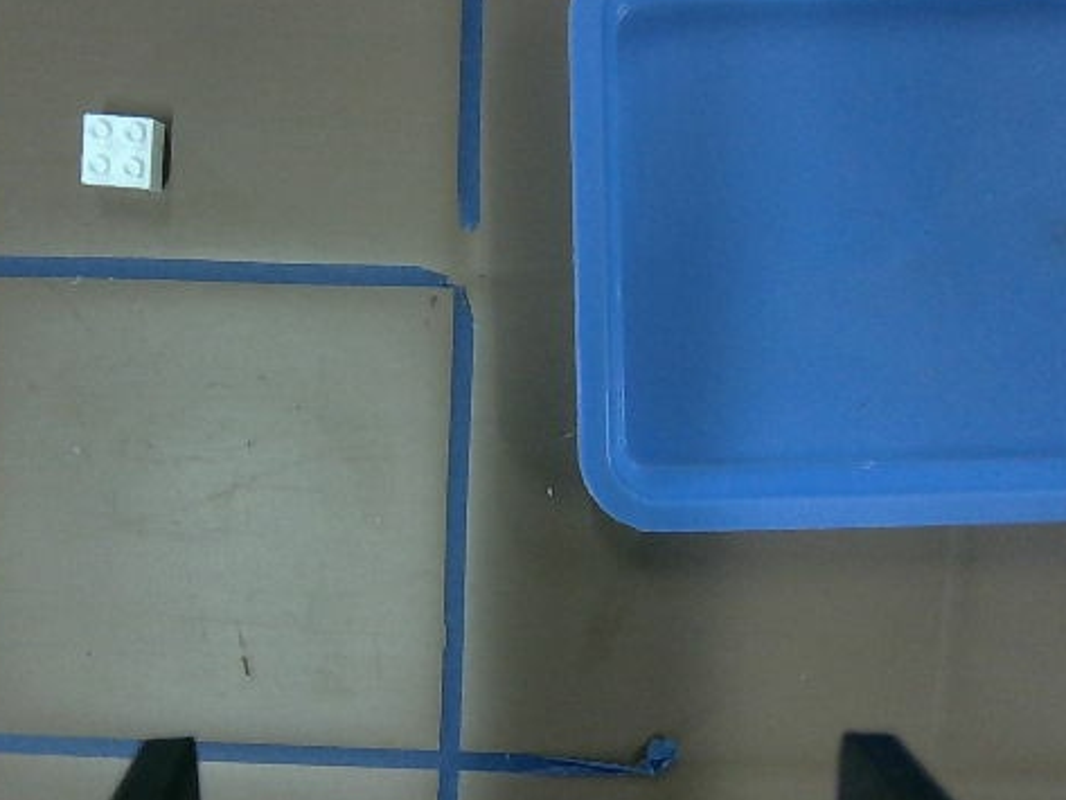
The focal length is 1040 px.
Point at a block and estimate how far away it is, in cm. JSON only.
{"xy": [118, 143], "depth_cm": 47.8}
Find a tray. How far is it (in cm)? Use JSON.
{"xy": [866, 143], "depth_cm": 48.4}
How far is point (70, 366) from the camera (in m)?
0.506
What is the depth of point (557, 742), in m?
0.517
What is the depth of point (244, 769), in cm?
52.3
